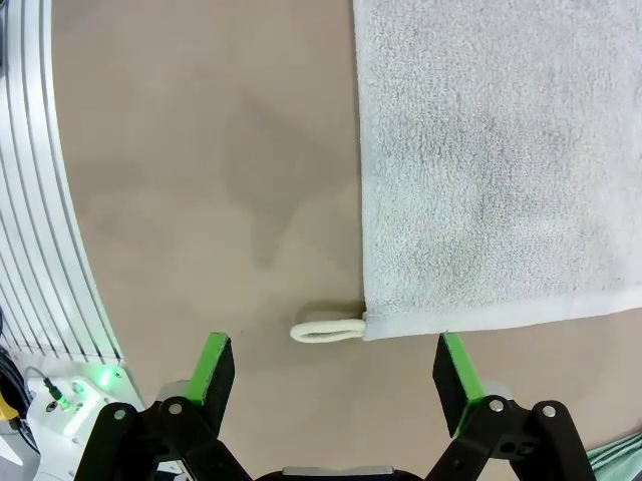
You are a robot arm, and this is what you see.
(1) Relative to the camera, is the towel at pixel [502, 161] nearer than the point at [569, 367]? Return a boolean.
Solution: true
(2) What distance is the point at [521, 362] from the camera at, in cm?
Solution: around 19.5 cm
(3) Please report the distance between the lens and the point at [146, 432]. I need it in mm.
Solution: around 85 mm
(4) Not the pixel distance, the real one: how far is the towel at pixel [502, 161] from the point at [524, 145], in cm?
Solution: around 1.4 cm
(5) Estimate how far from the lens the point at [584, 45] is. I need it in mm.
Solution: around 119 mm
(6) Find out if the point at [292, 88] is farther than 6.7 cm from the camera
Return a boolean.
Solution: true
